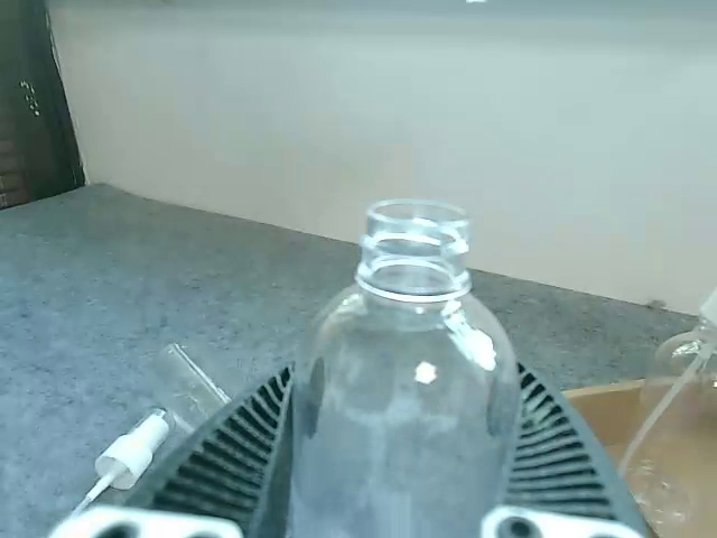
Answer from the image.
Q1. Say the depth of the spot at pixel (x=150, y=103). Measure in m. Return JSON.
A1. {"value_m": 0.62}

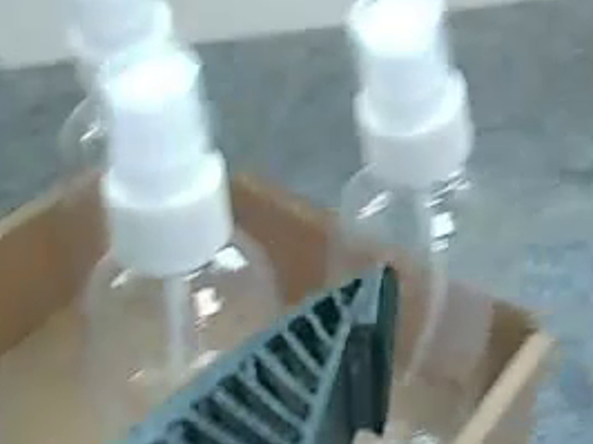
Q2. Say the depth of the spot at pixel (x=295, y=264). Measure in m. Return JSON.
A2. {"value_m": 0.32}

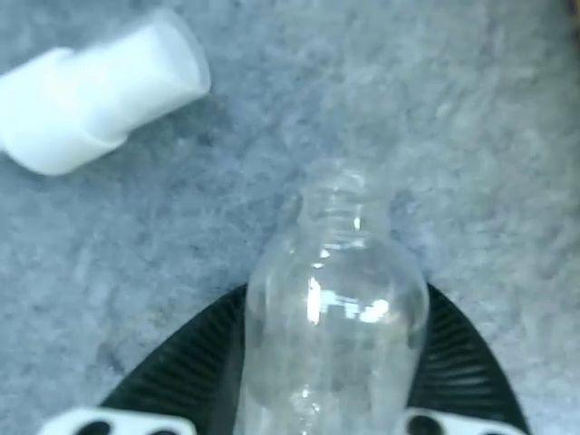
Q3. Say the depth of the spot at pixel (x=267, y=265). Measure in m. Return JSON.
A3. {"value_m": 0.10}

